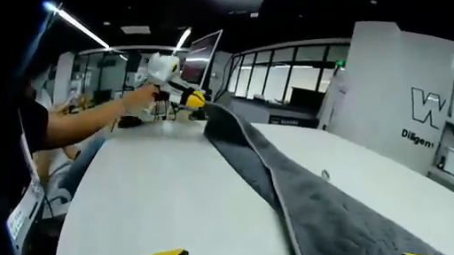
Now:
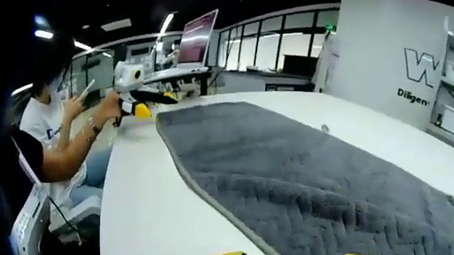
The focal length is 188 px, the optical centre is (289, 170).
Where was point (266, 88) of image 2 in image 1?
[270, 119]
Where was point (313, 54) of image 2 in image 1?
[320, 89]
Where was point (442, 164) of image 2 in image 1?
[447, 217]
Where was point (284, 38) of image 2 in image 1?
[294, 70]
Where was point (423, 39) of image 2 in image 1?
[429, 77]
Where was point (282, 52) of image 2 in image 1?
[291, 84]
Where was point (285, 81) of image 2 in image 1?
[290, 114]
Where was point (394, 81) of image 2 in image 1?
[398, 121]
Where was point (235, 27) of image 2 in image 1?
[248, 53]
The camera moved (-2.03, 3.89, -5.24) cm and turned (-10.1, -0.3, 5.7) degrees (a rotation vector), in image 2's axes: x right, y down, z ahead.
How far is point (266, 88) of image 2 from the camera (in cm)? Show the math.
Same point in image 1: (270, 119)
Lens distortion: too large to triangulate
Depth ≈ 229.2 cm
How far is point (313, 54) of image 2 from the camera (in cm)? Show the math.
Same point in image 1: (320, 89)
Lens distortion: too large to triangulate
Depth ≈ 341.3 cm
